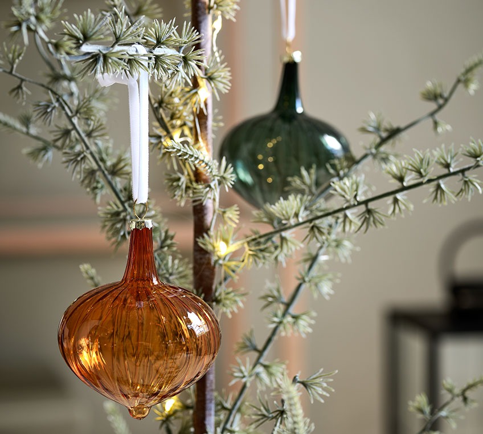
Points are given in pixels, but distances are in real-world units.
The distance of the spot at (175,352) from the spot at (139,101) is about 119 mm.
Between the pine branch @ (396,133) and the white ribbon bow @ (136,125), the nearer to the camera turns out to be the white ribbon bow.
Between the amber glass ornament @ (139,334) and the green glass ornament @ (281,145), the lens is nearest to the amber glass ornament.
The photo places the spot at (139,101) at a depth of 481 mm.
Looking through the camera, the spot at (175,352) is about 476 mm away.
Taking depth into account, the pine branch @ (396,133) and the amber glass ornament @ (139,334) are 233 mm apart.
